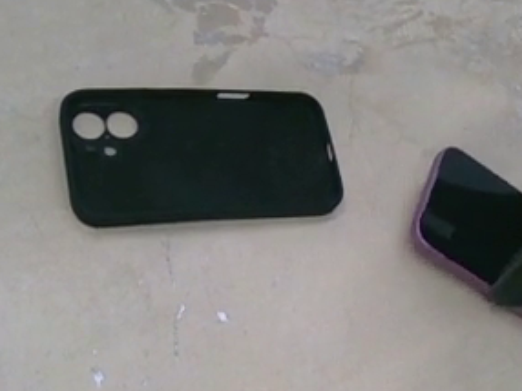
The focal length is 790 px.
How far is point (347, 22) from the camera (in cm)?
50.0
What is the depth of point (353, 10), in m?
0.505
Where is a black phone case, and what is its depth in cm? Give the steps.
Position in the image: (227, 158)
Edge pixels: (64, 158), (334, 158)
Size in pixels = 334 - 64 = 270 px
True size: about 15.1 cm
Depth = focal length * true size / size in pixels = 790 * 15.1 / 270 = 44.2 cm
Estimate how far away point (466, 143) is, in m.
0.499
